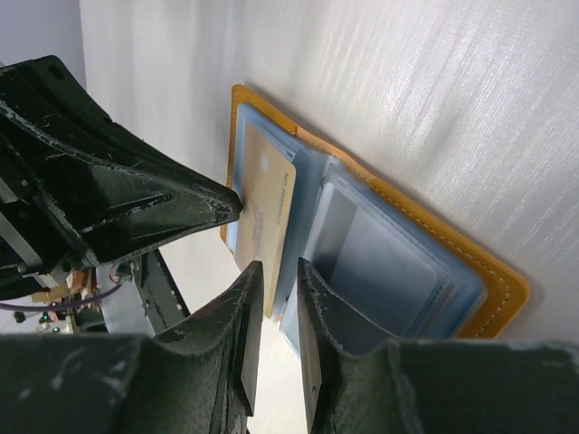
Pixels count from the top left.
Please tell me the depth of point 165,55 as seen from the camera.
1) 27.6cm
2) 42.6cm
1

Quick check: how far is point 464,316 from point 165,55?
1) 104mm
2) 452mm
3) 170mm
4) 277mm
4

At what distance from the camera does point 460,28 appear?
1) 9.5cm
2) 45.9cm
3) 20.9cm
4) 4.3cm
1

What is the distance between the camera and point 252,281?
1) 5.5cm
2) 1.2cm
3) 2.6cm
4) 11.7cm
4

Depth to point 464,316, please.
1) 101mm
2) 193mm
1

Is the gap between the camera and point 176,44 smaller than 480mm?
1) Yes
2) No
1

